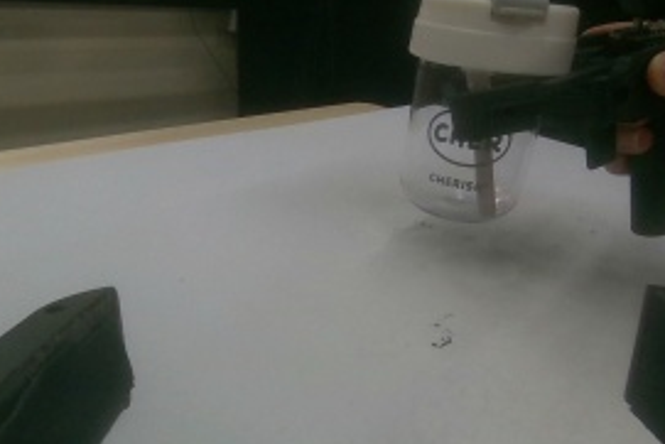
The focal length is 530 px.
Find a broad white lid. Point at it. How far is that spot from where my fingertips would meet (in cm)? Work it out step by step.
Where the fingertips would meet: at (369, 307), depth ≈ 11.4 cm
Broad white lid: at (492, 33), depth ≈ 24.6 cm
Forward = object depth - fingertip depth = 24.6 - 11.4 = 13.2 cm
Right of the fingertips ≈ 6.8 cm
Down from the fingertips ≈ -11.9 cm
Distance = √(forward² + right² + down²) = √(13.2² + 6.8² + (-11.9)²) = 19.0 cm
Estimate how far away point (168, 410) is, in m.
0.192
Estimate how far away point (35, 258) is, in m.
0.271
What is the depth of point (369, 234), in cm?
33.7
